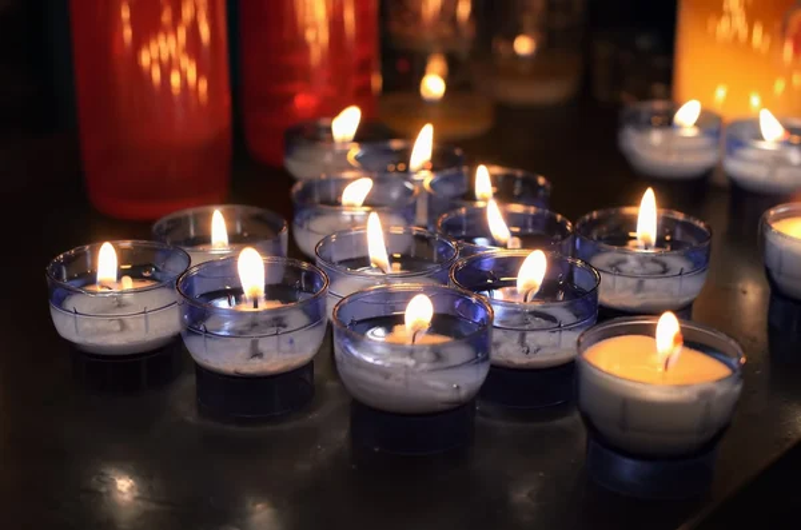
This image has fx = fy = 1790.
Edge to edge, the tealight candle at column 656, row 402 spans 0.049 m.
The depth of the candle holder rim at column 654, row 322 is 0.603 m.
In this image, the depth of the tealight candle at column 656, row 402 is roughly 0.553 m.
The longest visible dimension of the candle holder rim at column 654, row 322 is 0.054 m.
